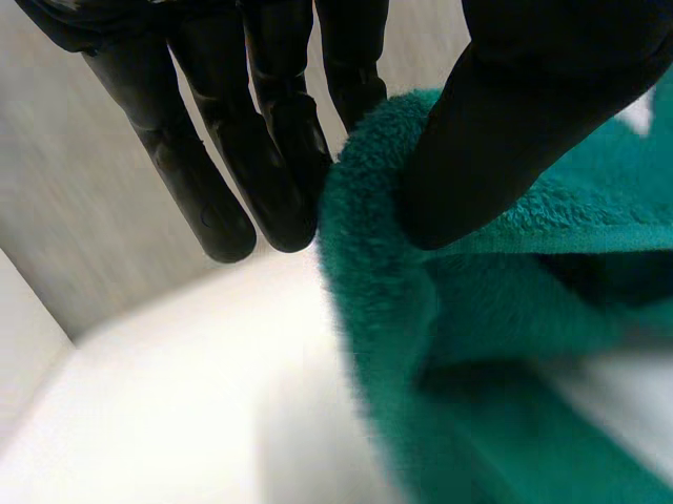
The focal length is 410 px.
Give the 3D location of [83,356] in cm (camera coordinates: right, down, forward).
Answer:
(-36.8, 14.7, 59.3)

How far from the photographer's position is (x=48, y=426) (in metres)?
0.449

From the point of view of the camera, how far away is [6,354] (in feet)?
1.780

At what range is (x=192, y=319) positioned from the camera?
1.859ft

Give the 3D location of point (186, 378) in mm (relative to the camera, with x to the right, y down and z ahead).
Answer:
(-159, 130, 433)

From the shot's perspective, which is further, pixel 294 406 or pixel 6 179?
pixel 6 179

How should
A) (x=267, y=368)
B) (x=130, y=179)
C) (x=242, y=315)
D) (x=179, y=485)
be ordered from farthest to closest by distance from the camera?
(x=130, y=179)
(x=242, y=315)
(x=267, y=368)
(x=179, y=485)

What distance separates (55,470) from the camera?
37.4cm

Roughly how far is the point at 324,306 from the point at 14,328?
459 mm

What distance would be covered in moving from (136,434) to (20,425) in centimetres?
21.2

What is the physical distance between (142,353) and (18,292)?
0.257m

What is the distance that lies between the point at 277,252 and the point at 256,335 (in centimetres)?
25.6

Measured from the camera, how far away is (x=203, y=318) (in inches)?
21.89

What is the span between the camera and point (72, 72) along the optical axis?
58.0cm

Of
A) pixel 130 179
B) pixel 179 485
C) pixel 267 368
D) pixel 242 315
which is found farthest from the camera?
pixel 130 179

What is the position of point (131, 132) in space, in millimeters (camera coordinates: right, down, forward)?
(-311, -186, 621)

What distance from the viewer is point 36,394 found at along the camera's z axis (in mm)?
540

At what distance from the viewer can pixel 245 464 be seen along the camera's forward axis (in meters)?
0.297

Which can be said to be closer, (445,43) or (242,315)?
(242,315)

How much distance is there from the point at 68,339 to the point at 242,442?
511 millimetres

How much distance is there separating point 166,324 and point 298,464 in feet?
1.243

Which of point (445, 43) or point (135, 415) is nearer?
point (135, 415)

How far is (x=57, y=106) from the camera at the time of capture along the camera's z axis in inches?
23.15
